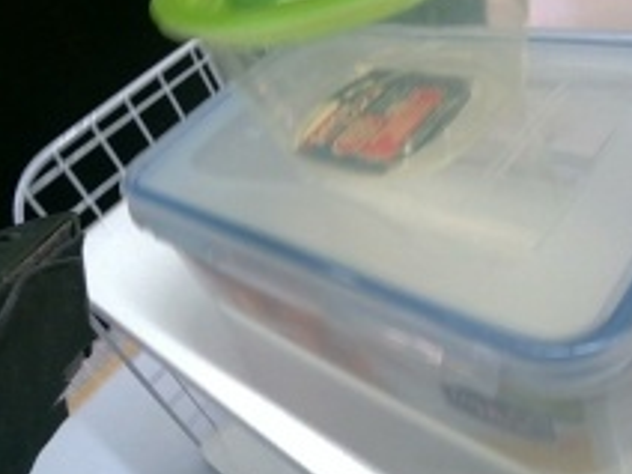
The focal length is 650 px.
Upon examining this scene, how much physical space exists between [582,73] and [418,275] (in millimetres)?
87

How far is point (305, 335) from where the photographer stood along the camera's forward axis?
0.221 m

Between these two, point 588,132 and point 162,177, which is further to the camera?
point 162,177

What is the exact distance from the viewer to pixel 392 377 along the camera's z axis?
7.56 inches

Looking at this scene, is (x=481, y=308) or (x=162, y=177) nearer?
(x=481, y=308)

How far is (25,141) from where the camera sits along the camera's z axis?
1.208 metres

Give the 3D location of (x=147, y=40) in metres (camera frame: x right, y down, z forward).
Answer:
(-0.349, -0.409, 1.324)

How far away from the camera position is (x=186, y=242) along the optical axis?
0.225m

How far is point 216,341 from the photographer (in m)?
0.262

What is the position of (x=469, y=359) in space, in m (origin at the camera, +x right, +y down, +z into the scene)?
(0.034, 0.027, 0.146)

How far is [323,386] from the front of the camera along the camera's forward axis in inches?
8.91

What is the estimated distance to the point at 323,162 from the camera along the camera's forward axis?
0.671ft

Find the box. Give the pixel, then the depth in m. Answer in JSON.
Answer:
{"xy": [493, 248], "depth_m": 0.155}

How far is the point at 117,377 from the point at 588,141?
1.617 ft

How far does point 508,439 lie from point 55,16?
4.035 feet

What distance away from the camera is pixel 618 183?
0.510 feet

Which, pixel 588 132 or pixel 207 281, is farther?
pixel 207 281

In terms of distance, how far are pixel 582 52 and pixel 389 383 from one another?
0.119m
